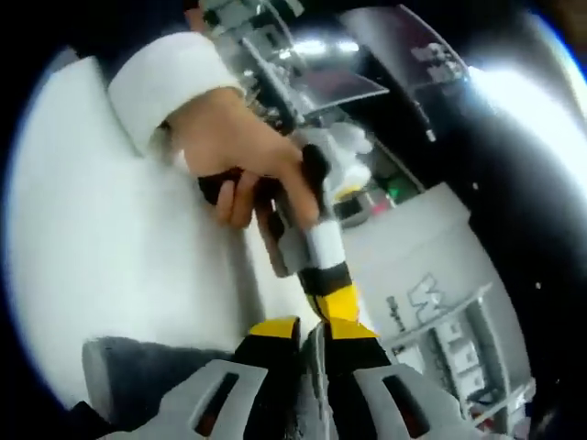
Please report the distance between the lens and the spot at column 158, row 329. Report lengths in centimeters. It's 7.2 cm away.
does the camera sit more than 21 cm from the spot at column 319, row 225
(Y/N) N
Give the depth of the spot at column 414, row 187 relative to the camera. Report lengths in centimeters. The spot at column 414, row 187 sits about 333.5 cm away.
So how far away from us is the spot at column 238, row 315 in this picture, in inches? Roughly 5.5 in.
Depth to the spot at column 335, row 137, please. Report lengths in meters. Roughly 0.166 m from the viewpoint.
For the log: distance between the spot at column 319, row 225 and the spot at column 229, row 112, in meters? Around 0.101 m.
